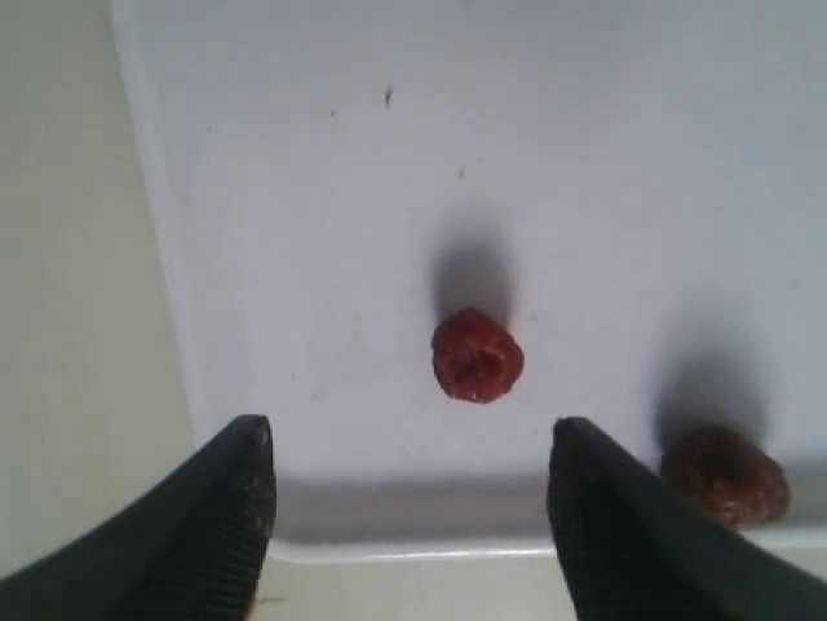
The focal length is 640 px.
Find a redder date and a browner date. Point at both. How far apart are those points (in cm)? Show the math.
Redder date: pixel (478, 356), depth ≈ 16.6 cm
Browner date: pixel (724, 472), depth ≈ 16.5 cm
Difference across the image ≈ 6.9 cm
Depth difference = 16.6 - 16.5 = 0.1 cm
Distance = √(difference across the image² + depth difference²) = √(6.9² + 0.1²) = 6.9 cm
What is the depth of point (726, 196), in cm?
16.9
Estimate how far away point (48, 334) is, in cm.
20.1
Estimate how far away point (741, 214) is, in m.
0.17
